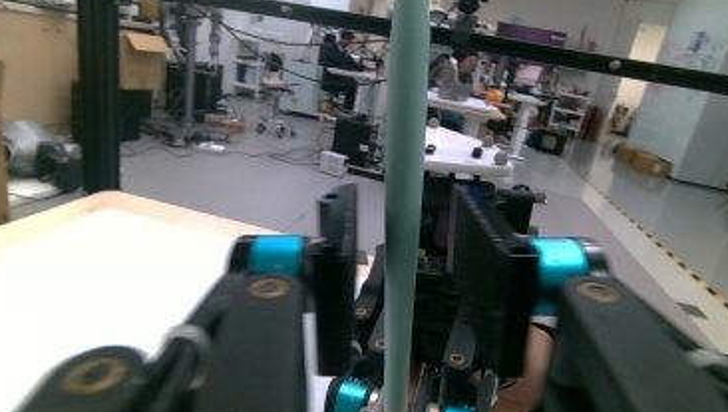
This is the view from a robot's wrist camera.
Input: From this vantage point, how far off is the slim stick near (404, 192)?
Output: 0.09 metres
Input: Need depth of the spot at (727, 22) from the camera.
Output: 4.67 metres
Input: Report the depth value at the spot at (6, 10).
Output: 2.46 metres
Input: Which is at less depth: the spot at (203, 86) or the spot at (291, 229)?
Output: the spot at (291, 229)
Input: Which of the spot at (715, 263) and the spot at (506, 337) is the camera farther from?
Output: the spot at (715, 263)
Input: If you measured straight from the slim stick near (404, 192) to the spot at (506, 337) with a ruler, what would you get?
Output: 0.03 metres
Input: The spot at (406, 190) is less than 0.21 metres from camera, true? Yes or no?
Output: yes
